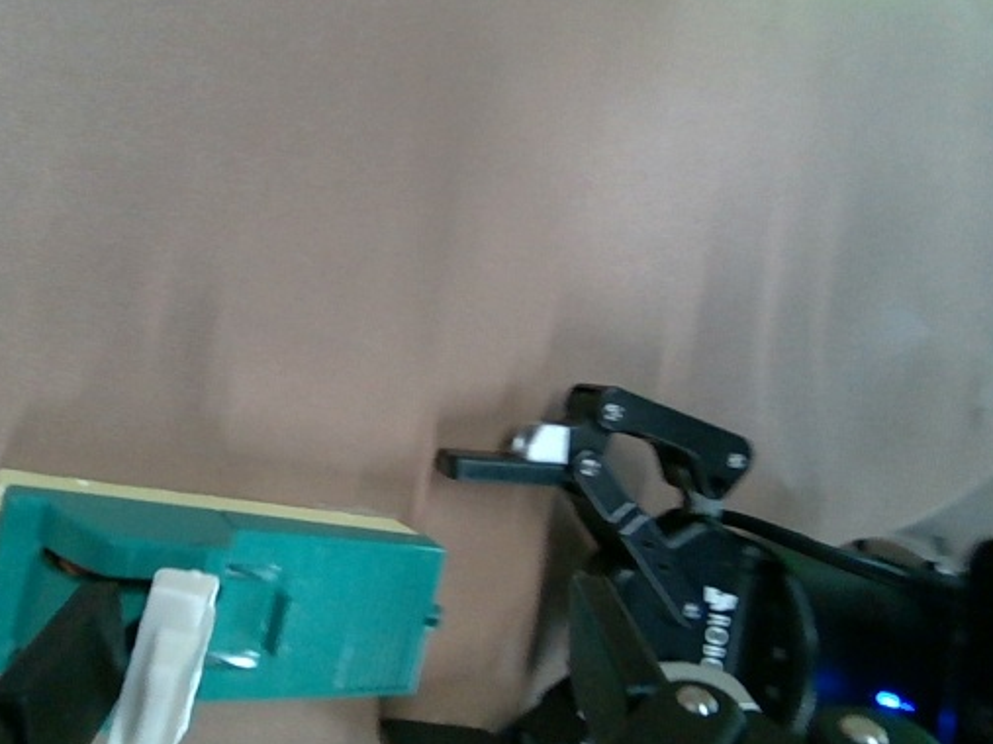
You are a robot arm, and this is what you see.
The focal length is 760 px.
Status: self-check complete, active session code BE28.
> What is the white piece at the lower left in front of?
The teal green object
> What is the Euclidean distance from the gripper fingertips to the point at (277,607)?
3.2 cm.
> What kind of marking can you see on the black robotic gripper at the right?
It has white lettering printed on its black body.
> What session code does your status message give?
BE28
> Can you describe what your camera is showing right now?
A black robotic gripper with a glowing blue light sits at the lower right of a brownish surface, with a teal green object and a white-tipped dark part at the lower left.
